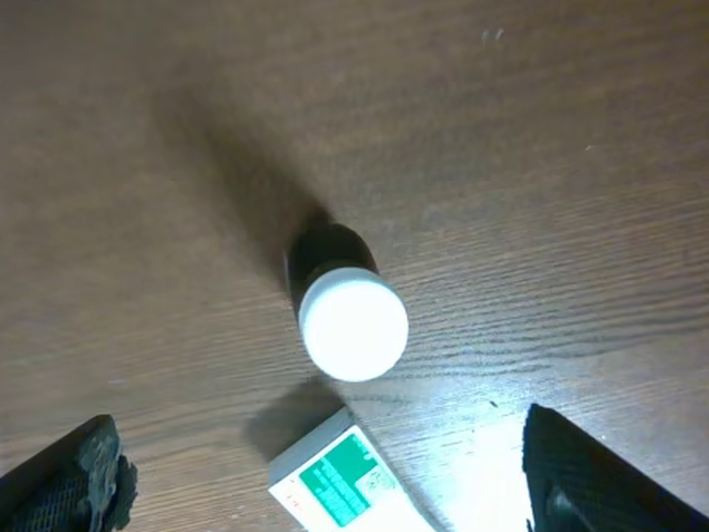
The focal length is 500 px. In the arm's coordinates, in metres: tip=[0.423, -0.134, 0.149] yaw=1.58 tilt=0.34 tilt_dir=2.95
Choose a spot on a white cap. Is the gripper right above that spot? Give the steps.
White cap: at (353, 313)
Where the gripper would land: (281, 298)
Offset right in the picture: about 0.017 m
Offset up in the picture: about 0.016 m, after correcting for the viewing angle (in raw pixels, the point is below the landing spot)
Picture right, in the arm's axes = (cos(yaw), sin(yaw)) = (cos(1.58), sin(1.58)) = (-0.009, 1.000)
Picture up, in the arm's axes = (-sin(yaw), cos(yaw)) = (-1.000, -0.009)
Move = offset right * picture right + offset up * picture up = 0.017 * (-0.009, 1.000) + 0.016 * (-1.000, -0.009) = (-0.016, 0.017) m
Target = tip + move = (0.423, -0.134) + (-0.016, 0.017) = (0.407, -0.117) m
Length of the move = sqrt((-0.016)^2 + 0.017^2) = 0.023 m
Lined up (within 0.02 m)? 0.023 >= 0.02, so no
